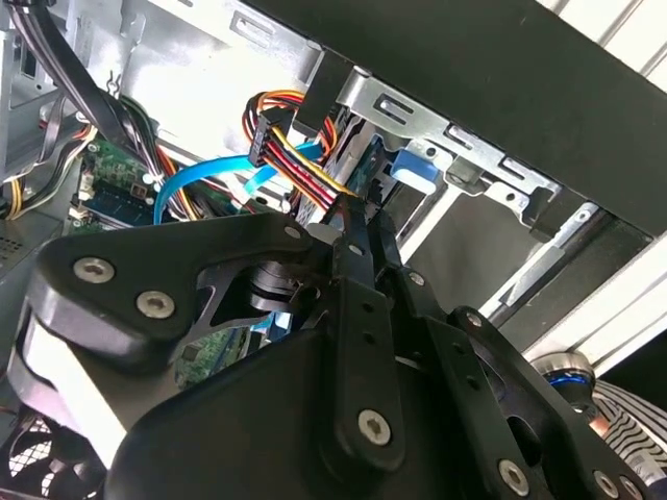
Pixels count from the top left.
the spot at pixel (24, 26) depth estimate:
5.8in.
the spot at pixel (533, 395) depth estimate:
3.9in.
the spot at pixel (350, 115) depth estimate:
7.9in.
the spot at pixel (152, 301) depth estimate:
2.8in.
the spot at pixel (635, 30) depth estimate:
10.6in.
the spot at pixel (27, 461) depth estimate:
12.4in.
